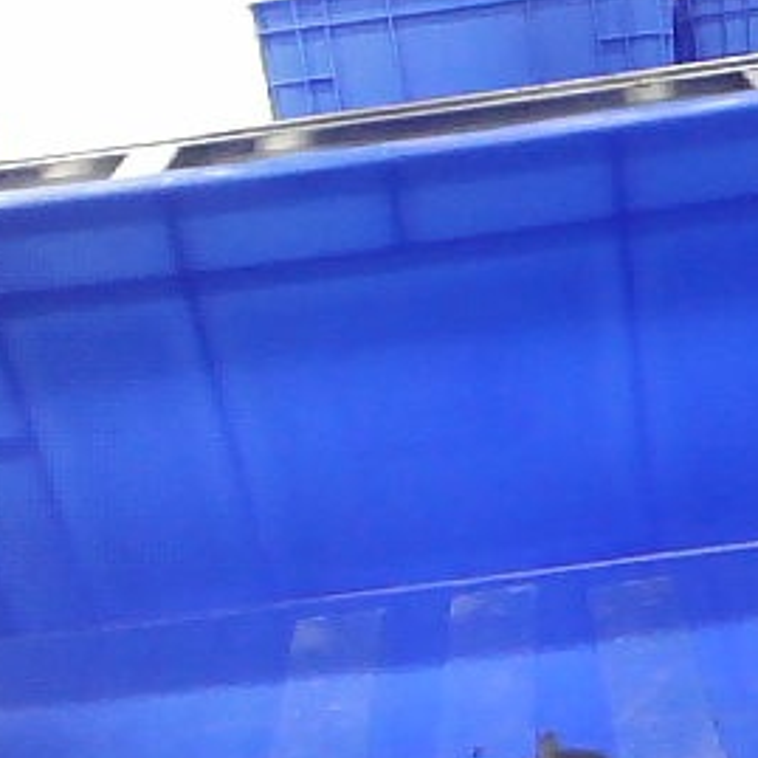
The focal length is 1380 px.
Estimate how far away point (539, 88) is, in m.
1.052
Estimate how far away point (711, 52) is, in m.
1.580
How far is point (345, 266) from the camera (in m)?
0.431
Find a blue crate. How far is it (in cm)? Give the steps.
Location: (567, 18)
Opposite edges: (263, 61), (668, 5)
Apparent span = sqrt((668 - 263)^2 + (61 - 5)^2) = 409 px
Actual span: about 39.2 cm
Depth = focal length * actual span / apparent span = 1380 * 39.2 / 409 = 132.3 cm
